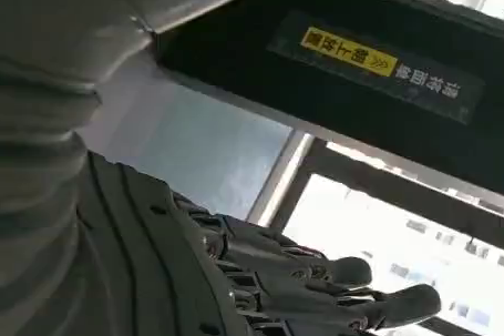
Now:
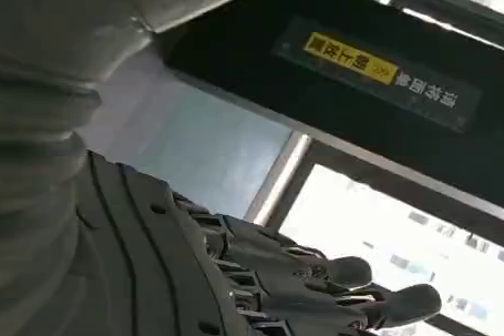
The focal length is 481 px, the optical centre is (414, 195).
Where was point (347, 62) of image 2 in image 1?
[345, 56]
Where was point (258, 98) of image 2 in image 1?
[255, 95]
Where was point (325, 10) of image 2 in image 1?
[321, 4]
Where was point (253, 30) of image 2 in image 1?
[248, 27]
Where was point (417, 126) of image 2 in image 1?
[419, 118]
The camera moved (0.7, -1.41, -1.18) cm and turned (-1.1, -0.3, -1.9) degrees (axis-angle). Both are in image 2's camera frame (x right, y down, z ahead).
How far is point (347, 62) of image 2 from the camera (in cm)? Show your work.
In image 1: (345, 56)
Lens distortion: small
Corrected for the turn = (345, 56) rotated by (1.1, 0.3, 1.9) degrees = (352, 44)
Shift in y = 44 − 62 = -18 px
Pixels from centre = 44 − 195 = -151 px
Depth = (focal length × move down − pixels from centre × move ahead) ÷ shift = (481 × (-1.41) − (-151) × (-1.18)) ÷ (-18) = (-678.21 − 178.18) ÷ (-18) = -856.39 ÷ (-18) = 47.6 cm
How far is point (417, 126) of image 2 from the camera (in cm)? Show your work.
In image 1: (419, 118)
Lens distortion: small
Corrected for the turn = (419, 118) rotated by (1.1, 0.3, 1.9) degrees = (424, 109)
Shift in y = 109 − 126 = -17 px
Pixels from centre = 109 − 195 = -86 px
Depth = (focal length × move down − pixels from centre × move ahead) ÷ shift = (481 × (-1.41) − (-86) × (-1.18)) ÷ (-17) = (-678.21 − 101.48) ÷ (-17) = -779.69 ÷ (-17) = 45.9 cm
